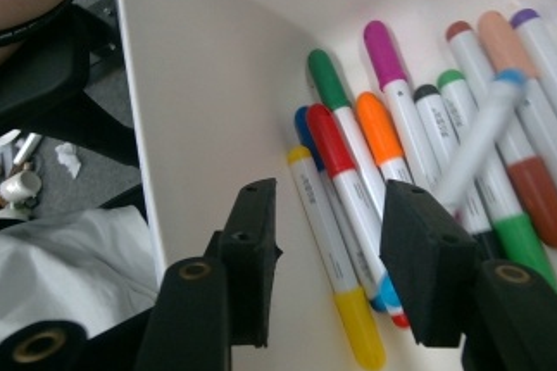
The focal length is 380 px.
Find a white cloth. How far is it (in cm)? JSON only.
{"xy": [62, 268], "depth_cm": 34.7}
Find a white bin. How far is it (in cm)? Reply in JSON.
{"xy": [223, 31], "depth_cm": 18.1}
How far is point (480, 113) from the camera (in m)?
0.20
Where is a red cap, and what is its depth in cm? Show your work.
Position in the image: (319, 118)
Edges: (314, 106), (342, 171)
Apparent size = √((342 - 314)² + (171 - 106)²) = 71 px
Real size ≈ 4.4 cm
Distance = focal length × real size / apparent size = 380 × 4.4 / 71 = 23.5 cm
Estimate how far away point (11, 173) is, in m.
1.32
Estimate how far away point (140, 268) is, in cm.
39.3
